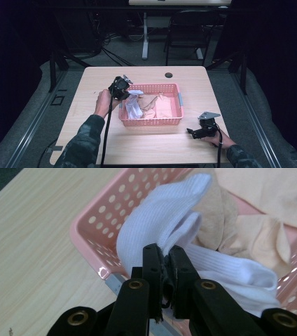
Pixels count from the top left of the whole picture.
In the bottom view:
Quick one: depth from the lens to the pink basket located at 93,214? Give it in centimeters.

About 17.4 centimeters.

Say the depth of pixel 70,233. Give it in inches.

About 6.4 inches.

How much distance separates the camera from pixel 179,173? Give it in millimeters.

About 240 millimeters.

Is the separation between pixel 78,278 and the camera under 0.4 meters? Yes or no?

Yes.

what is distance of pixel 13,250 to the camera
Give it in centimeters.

About 27.3 centimeters.

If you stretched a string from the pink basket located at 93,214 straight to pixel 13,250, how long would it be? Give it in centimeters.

About 19.2 centimeters.

